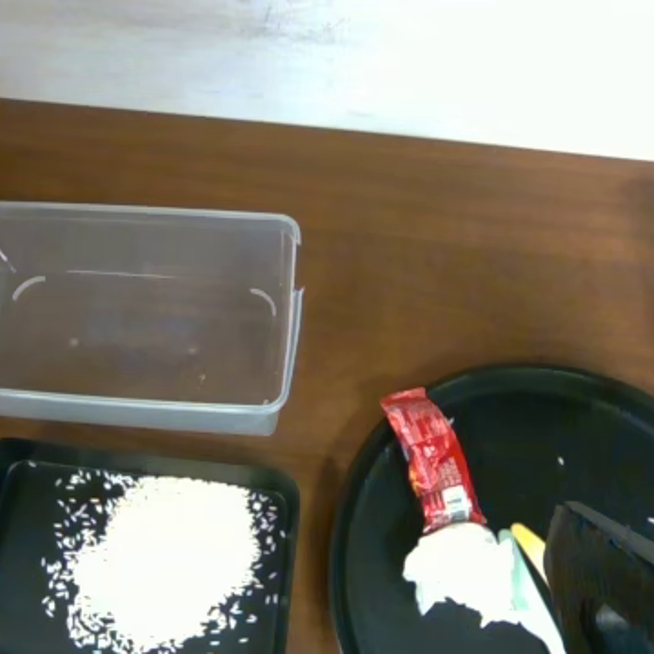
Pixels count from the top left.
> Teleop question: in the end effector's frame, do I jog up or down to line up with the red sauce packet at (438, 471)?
down
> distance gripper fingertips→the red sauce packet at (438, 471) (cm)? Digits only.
41.9
